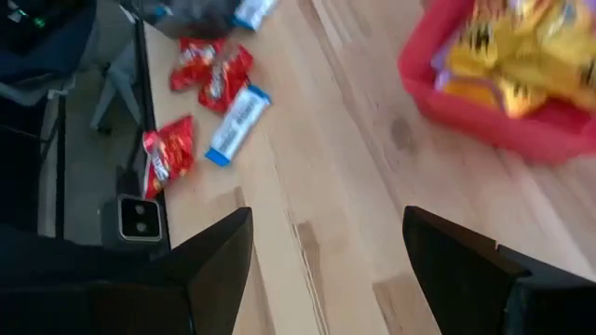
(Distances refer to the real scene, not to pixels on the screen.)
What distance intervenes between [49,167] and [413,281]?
2.355 meters

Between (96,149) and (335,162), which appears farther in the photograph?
(96,149)

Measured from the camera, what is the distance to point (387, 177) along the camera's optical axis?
0.800 ft

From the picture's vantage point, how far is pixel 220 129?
30.8 centimetres

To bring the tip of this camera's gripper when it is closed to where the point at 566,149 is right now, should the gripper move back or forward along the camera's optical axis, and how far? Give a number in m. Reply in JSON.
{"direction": "forward", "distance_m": 0.053}

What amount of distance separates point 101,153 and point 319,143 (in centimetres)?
186.8

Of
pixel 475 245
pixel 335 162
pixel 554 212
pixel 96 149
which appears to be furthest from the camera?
pixel 96 149

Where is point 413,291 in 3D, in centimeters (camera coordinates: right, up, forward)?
(7.9, -9.0, 21.6)

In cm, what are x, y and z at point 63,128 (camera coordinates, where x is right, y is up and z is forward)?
(-156.7, 25.1, 194.5)

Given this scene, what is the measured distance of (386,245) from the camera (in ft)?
0.757

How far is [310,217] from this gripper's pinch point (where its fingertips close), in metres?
0.152

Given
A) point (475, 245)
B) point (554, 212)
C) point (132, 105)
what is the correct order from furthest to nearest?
point (132, 105) > point (554, 212) > point (475, 245)

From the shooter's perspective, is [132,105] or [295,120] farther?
[132,105]

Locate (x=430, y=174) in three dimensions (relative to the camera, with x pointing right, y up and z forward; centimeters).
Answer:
(9.8, -0.6, 23.2)

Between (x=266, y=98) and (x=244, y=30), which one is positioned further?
(x=244, y=30)

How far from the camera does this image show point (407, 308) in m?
0.214

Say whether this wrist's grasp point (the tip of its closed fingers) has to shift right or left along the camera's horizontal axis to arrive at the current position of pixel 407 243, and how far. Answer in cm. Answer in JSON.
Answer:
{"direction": "right", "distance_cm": 2.4}

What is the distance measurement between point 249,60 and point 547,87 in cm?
25.4

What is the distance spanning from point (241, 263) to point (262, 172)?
202 millimetres

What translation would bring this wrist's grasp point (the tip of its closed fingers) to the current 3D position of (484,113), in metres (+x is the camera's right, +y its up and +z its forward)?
(0.094, 0.049, 0.064)

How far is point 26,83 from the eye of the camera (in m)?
1.252

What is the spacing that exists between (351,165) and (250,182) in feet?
0.325

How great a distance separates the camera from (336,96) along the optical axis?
0.922 feet

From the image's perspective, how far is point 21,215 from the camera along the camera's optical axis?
67.88 inches

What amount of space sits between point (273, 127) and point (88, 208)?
1.803 meters

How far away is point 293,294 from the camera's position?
0.247 metres

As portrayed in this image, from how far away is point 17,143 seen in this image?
1785 mm
